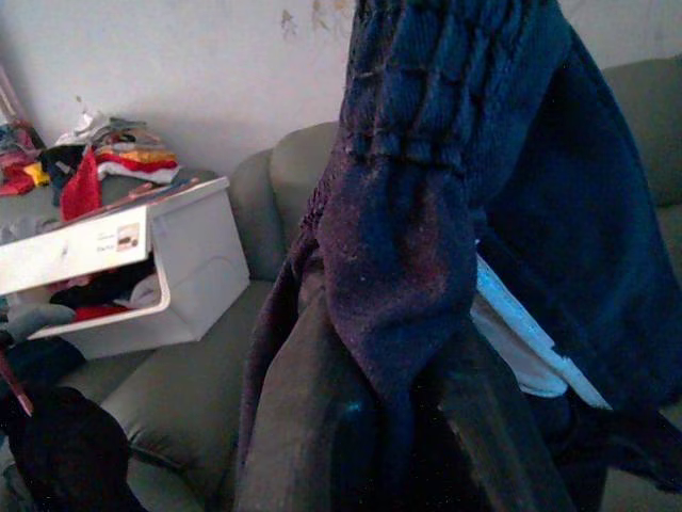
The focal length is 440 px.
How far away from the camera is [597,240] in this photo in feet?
0.339

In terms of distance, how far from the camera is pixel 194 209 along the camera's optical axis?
85.6cm

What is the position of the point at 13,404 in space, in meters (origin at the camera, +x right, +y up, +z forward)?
(-0.332, -0.150, 0.432)

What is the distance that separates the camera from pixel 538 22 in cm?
6.9

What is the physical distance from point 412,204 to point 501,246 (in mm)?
44

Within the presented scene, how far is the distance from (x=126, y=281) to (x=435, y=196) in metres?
0.883

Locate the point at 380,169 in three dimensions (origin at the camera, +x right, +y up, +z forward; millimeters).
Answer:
(6, 13, 65)

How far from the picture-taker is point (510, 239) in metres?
0.102

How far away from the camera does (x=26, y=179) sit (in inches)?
44.01

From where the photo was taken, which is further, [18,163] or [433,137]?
[18,163]

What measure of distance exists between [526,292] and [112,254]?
0.755 metres

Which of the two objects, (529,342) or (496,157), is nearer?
(496,157)

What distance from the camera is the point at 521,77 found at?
0.233 ft

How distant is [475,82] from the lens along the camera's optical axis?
0.221ft

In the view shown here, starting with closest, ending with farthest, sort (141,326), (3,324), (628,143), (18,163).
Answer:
1. (628,143)
2. (3,324)
3. (141,326)
4. (18,163)

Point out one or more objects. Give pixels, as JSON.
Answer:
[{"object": "white storage bin", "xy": [128, 267]}]

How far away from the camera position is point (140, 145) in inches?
43.89

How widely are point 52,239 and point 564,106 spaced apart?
0.880m
